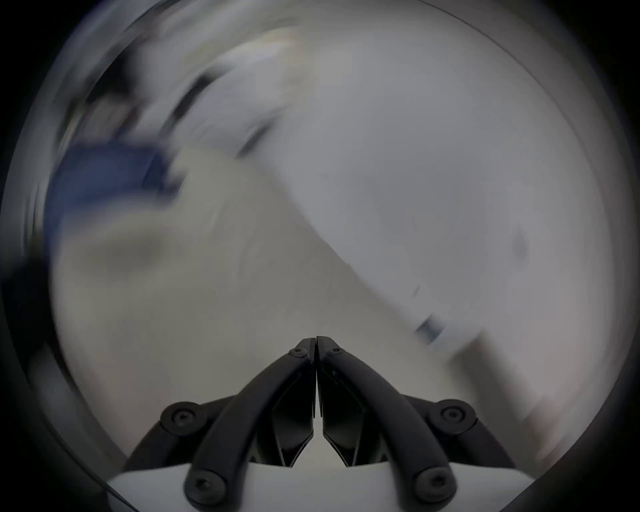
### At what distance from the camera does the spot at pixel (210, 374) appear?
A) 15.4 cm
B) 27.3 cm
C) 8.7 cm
B

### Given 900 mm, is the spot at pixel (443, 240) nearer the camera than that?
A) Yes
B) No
A

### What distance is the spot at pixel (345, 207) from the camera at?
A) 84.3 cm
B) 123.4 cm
A

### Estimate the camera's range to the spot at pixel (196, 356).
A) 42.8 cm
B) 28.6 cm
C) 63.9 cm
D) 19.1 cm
B

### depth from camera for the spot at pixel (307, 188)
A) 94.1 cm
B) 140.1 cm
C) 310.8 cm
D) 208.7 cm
A

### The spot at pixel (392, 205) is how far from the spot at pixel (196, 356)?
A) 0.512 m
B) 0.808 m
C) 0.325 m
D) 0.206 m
B

